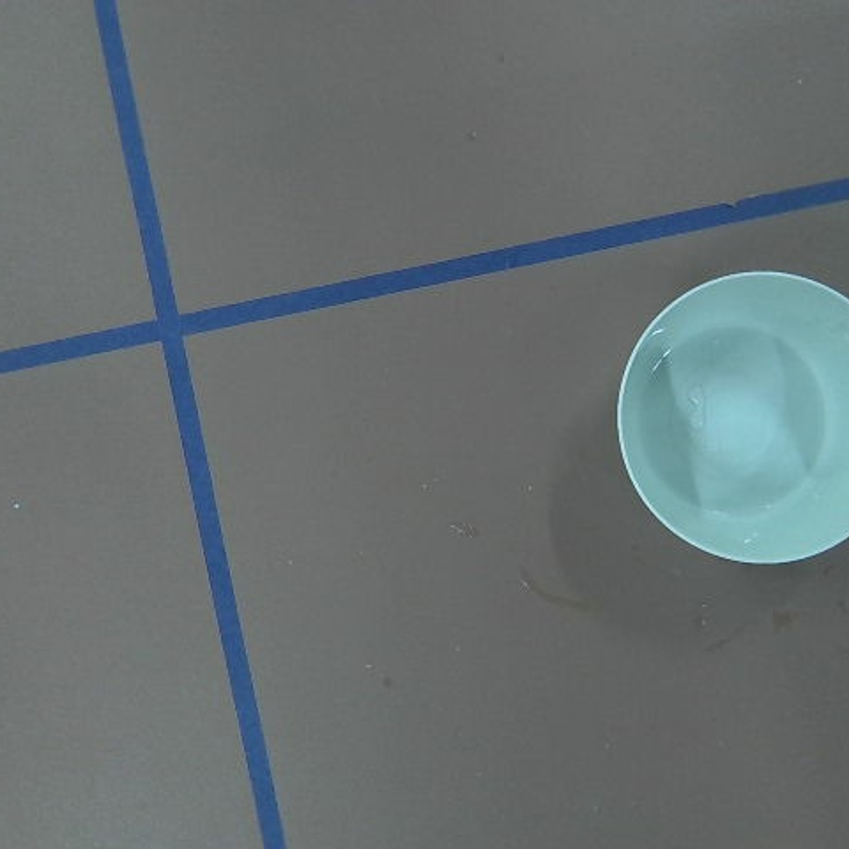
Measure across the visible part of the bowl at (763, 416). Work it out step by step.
True span: about 12.4 cm
Edges: (763, 271), (763, 563)
Apparent span = 563 - 271 = 292 px
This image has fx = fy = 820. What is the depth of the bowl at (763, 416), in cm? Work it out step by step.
Depth = focal length * true span / apparent span = 820 * 12.4 / 292 = 34.8 cm
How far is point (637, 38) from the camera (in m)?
0.385
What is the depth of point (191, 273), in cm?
38.5
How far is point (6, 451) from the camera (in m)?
0.385
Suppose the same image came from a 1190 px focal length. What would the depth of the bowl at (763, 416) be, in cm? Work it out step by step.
Depth = focal length * true span / apparent span = 1190 * 12.4 / 292 = 50.5 cm
